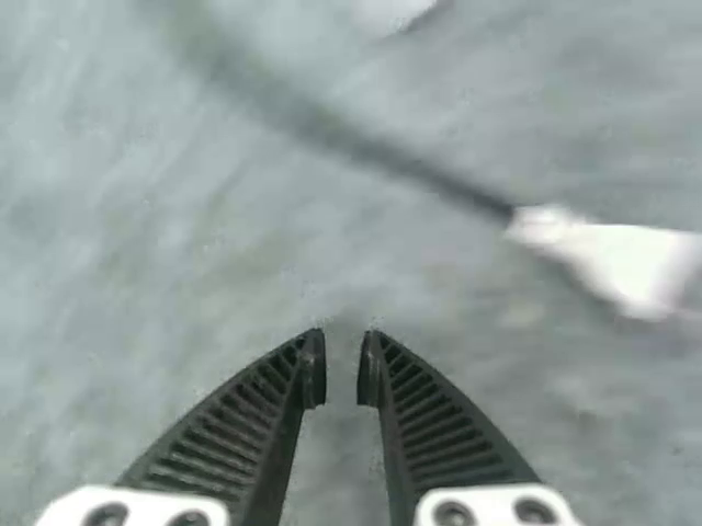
Q1. Judge whether pixel (235, 304) lies more than 240 millimetres away from the camera.
A1. No

Q2. Estimate how far from the lens pixel (595, 297) is.
A2. 155 millimetres

Q3. How far from the camera would you say pixel (433, 98) is?
A3. 155 millimetres

Q4. Based on this photo, what's the distance between pixel (235, 304) and pixel (433, 98)?
A4. 88 millimetres

Q5. What distance is pixel (306, 476) from the camera at?
A5. 148 millimetres

Q6. distance camera pixel (396, 31)
A6. 155 millimetres

